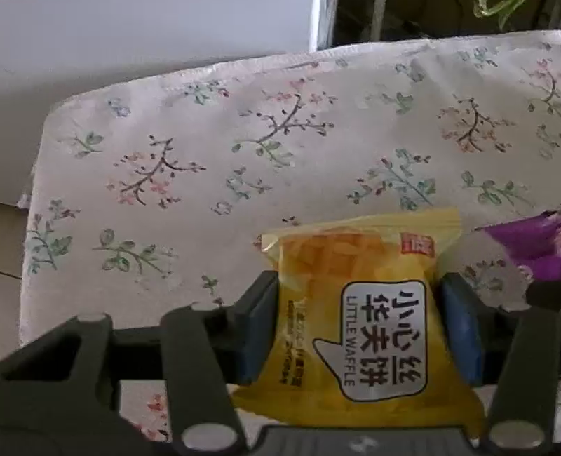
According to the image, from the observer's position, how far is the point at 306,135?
0.991ft

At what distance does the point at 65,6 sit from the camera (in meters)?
0.33

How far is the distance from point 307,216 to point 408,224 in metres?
0.11

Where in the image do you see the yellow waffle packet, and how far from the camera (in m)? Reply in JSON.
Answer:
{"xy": [362, 320], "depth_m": 0.139}

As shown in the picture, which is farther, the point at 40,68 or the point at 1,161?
the point at 1,161

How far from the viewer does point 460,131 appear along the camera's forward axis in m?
0.30

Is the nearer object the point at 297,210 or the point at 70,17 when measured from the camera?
the point at 297,210

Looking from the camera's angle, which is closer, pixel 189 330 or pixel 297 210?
pixel 189 330

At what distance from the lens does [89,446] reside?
6.2 cm

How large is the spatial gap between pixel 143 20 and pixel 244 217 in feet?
0.56

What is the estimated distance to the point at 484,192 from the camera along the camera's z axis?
0.27 meters

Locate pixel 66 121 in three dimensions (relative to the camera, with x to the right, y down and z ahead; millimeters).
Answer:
(-139, -64, 312)

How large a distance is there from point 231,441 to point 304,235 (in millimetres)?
97

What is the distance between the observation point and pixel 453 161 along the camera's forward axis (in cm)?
28.8

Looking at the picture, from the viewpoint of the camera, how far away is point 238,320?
0.11m

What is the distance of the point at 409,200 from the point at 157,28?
0.690 ft

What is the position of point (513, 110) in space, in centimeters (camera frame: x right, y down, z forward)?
(15.4, -7.6, 31.6)

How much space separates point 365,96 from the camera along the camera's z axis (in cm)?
32.5
